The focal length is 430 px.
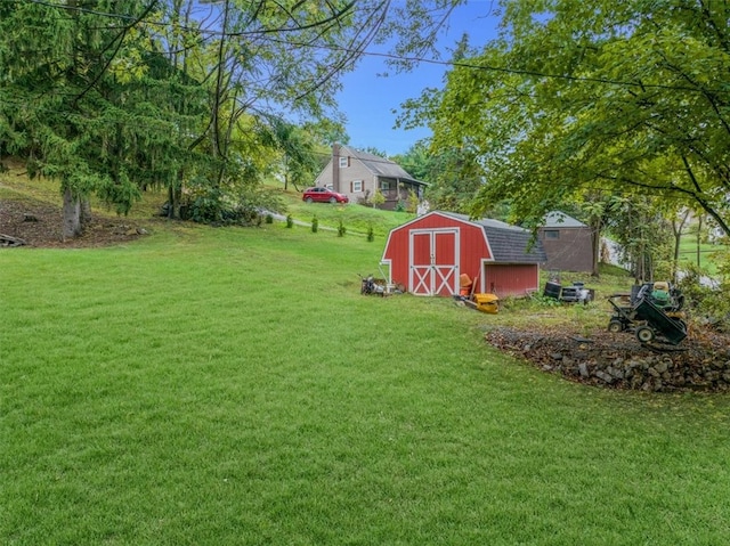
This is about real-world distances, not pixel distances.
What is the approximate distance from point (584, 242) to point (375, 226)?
37.2 feet

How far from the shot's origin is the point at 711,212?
5332 millimetres

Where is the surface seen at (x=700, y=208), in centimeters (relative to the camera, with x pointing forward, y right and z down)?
(597, 471, -91)

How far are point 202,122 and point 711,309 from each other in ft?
45.9

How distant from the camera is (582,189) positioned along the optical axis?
220 inches

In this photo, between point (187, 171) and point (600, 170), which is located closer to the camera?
point (600, 170)

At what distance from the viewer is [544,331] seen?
754 cm

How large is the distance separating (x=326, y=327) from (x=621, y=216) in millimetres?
14778

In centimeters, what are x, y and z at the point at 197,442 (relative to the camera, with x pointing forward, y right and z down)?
(331, -130, 132)

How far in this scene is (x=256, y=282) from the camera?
9789 millimetres

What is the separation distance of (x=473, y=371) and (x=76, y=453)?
414cm

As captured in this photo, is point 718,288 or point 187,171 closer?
point 718,288

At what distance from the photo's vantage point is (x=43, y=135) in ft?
36.1

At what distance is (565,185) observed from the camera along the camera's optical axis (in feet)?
16.0

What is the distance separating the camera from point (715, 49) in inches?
132

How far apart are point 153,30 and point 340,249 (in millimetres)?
12777

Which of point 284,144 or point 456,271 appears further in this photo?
point 284,144

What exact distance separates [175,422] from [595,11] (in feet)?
18.8

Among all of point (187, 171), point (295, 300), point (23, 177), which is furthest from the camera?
point (23, 177)

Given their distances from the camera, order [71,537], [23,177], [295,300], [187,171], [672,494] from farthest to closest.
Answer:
[23,177]
[187,171]
[295,300]
[672,494]
[71,537]

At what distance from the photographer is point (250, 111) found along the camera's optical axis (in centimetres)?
1742

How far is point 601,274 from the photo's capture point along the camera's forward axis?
2016 cm

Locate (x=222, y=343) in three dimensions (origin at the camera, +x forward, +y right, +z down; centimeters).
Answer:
(582, -194, 97)
